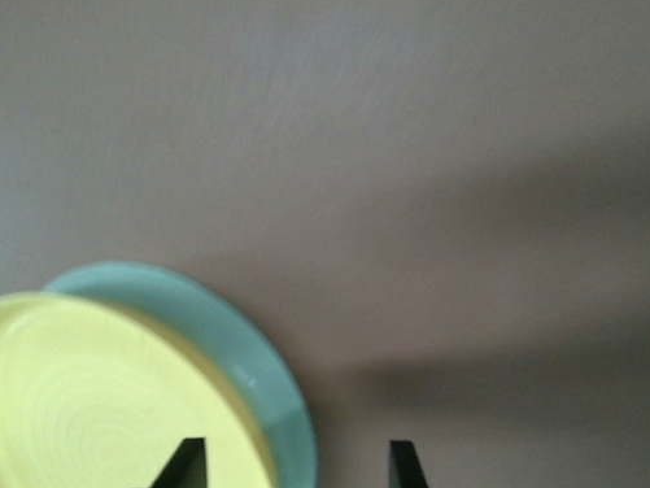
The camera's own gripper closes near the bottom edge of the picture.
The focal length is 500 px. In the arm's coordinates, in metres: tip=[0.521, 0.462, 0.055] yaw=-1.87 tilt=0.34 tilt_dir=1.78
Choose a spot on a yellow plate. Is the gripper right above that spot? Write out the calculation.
Yellow plate: pixel (61, 404)
Going straight down, the gripper lands at: (349, 382)
Gap right in the picture ≈ -0.146 m
Gap up in the picture ≈ -0.024 m
Picture right, in the arm's axes = (cos(yaw), sin(yaw)) = (cos(-1.87), sin(-1.87)) = (-0.295, -0.956)
Picture up, in the arm's axes = (-sin(yaw), cos(yaw)) = (0.956, -0.295)
Move = gap right × picture right + gap up × picture up = -0.146 × (-0.295, -0.956) + (-0.024) × (0.956, -0.295) = (0.020, 0.147) m
Goal = tip + move = (0.521, 0.462) + (0.020, 0.147) = (0.541, 0.609) m
Distance to move = √(0.020² + 0.147²) = 0.148 m
Lined up (within 0.02 m)? 0.148 ≥ 0.02, so no
